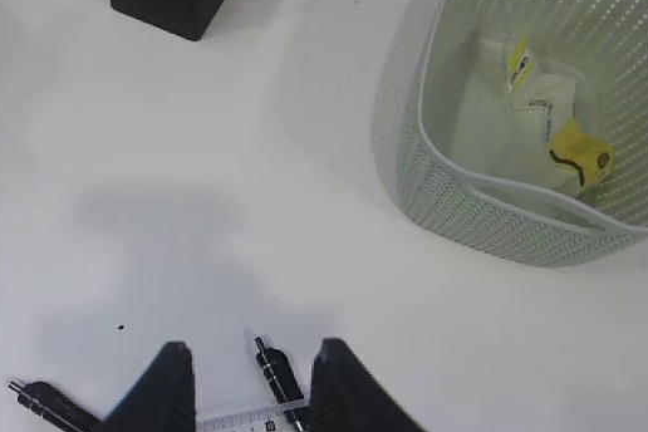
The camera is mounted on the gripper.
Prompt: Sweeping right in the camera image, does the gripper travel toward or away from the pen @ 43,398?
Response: away from

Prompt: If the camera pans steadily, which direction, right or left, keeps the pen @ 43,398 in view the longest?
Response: left

